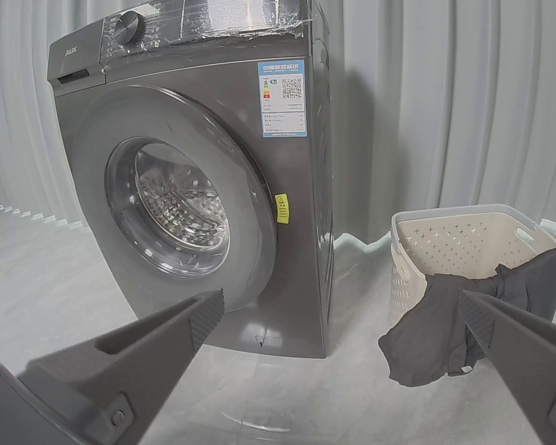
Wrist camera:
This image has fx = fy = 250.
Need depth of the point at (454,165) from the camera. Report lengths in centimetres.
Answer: Depth: 82.8 cm.
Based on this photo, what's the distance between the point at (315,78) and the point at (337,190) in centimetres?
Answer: Somewhere around 66.3 cm.
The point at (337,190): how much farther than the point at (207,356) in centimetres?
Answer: Approximately 24.0 cm.
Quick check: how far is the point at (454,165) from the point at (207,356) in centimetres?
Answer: I'd say 108.7 cm.
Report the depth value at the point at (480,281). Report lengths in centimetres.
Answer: It's roughly 39.1 cm from the lens.
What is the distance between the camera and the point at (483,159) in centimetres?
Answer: The camera is 74.8 cm from the point at (483,159).
